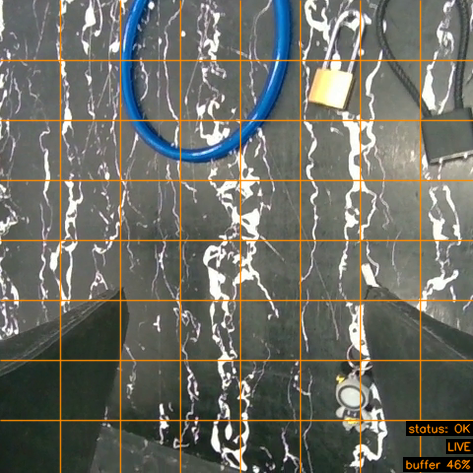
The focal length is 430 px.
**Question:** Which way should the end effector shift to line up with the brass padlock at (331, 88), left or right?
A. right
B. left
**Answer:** A. right

